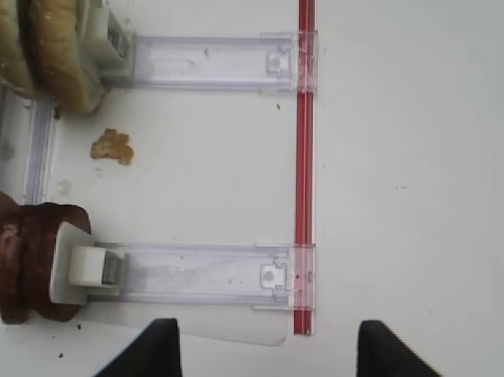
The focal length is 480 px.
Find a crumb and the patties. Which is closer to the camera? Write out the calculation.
Crumb: at (112, 146), depth ≈ 30.2 cm
Patties: at (7, 253), depth ≈ 23.2 cm
Depths: 23.2 < 30.2
Closer to the camera: patties
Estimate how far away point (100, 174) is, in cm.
29.9
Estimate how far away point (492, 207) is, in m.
0.292
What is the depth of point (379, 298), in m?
0.283
